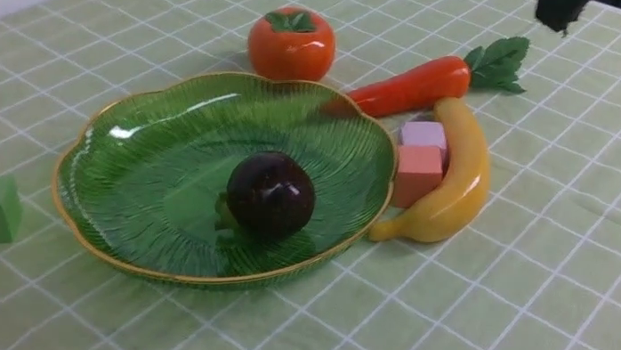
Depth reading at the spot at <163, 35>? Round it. 30 inches.
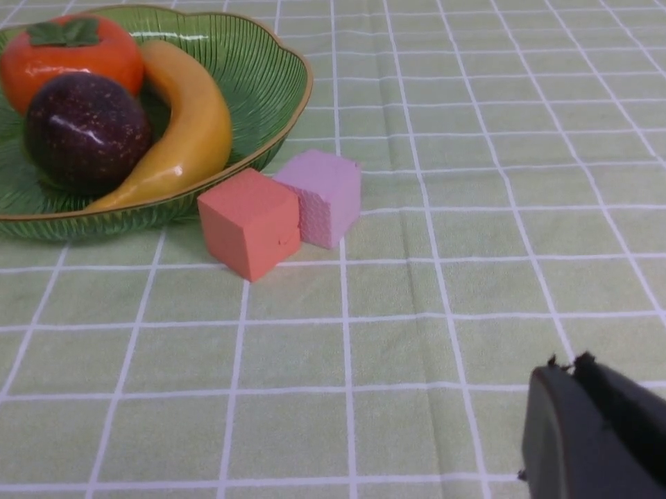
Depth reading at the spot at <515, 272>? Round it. 12 inches.
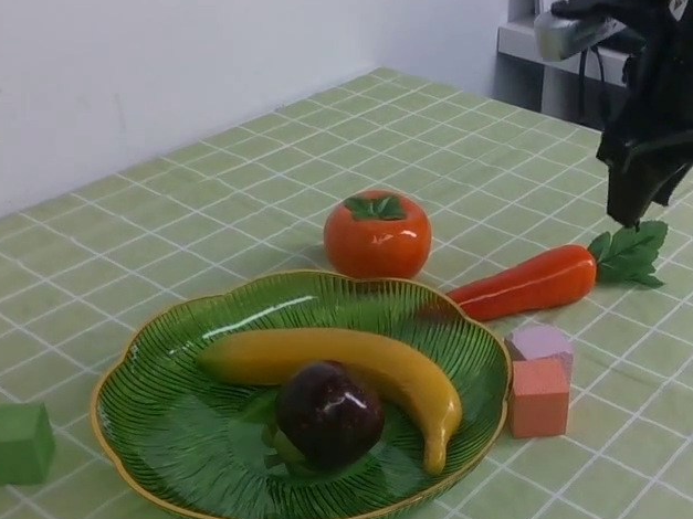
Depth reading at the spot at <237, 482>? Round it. 22 inches.
